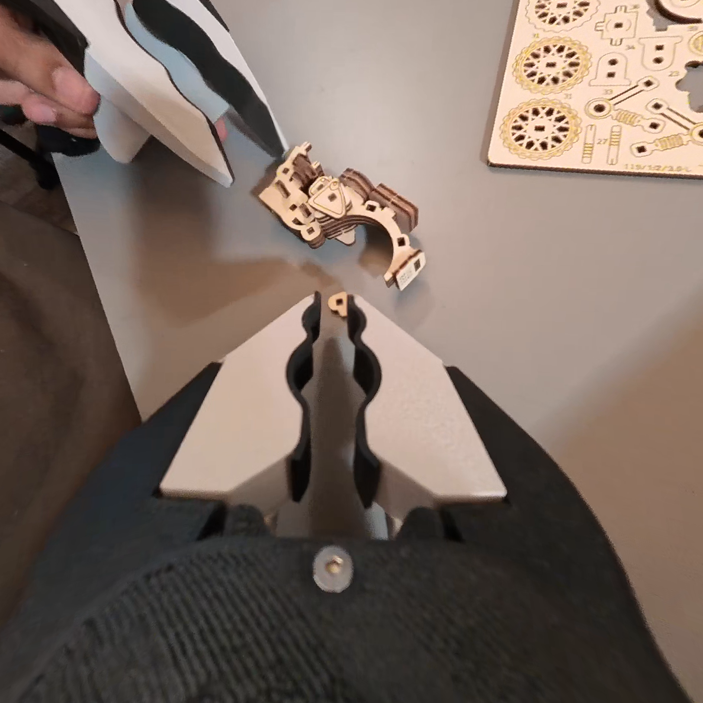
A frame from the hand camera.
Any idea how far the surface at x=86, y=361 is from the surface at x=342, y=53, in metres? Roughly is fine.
0.24 metres
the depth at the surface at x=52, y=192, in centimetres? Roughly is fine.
119 centimetres
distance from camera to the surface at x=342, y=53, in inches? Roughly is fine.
8 inches
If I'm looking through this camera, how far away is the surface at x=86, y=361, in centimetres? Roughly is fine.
20 centimetres
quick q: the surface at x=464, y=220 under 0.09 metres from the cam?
no
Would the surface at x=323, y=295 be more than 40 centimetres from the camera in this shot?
no
